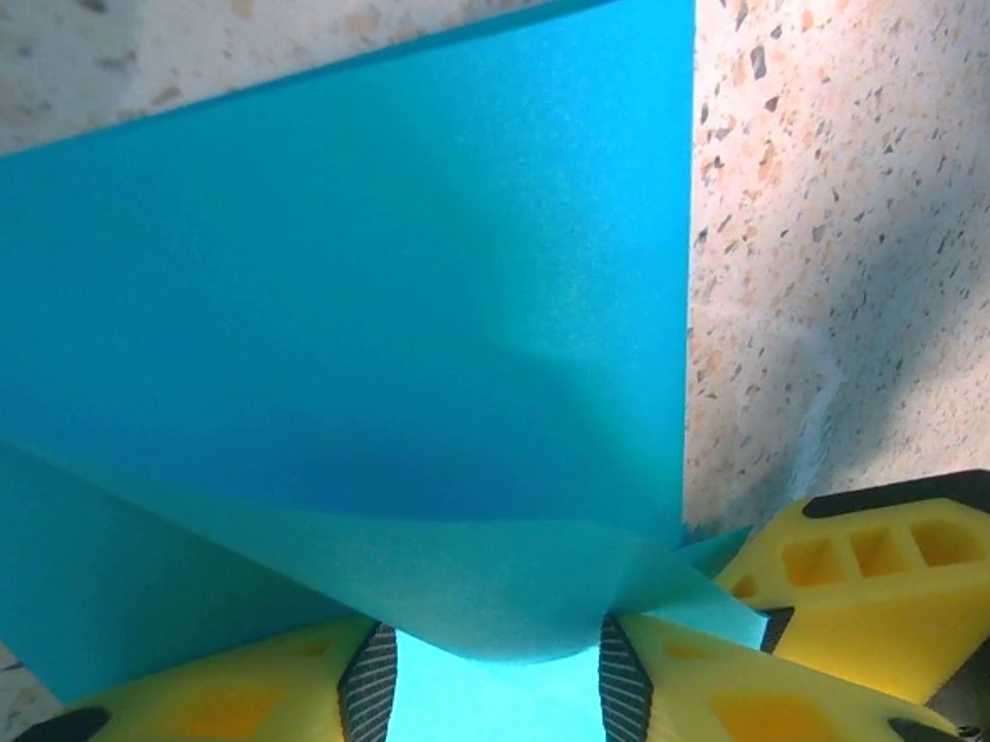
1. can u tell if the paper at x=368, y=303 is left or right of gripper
left
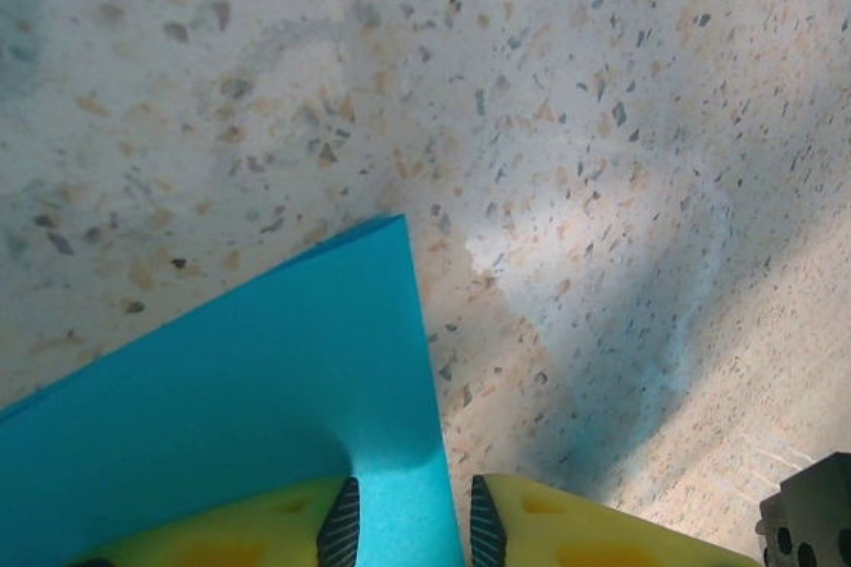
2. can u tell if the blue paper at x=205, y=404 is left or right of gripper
left
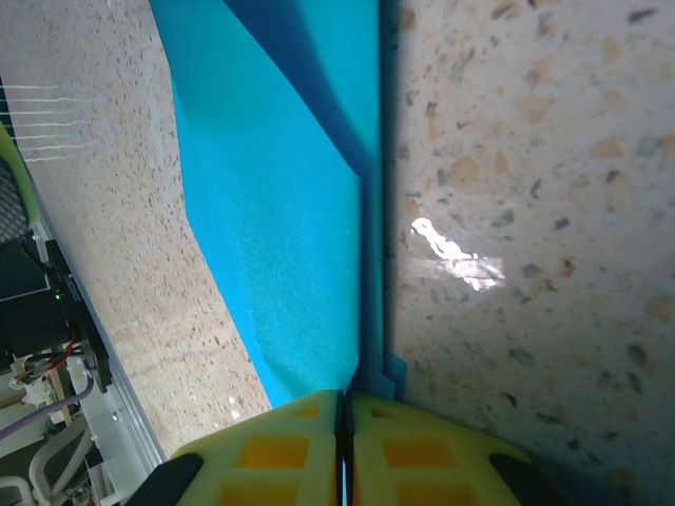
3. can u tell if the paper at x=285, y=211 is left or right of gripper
left
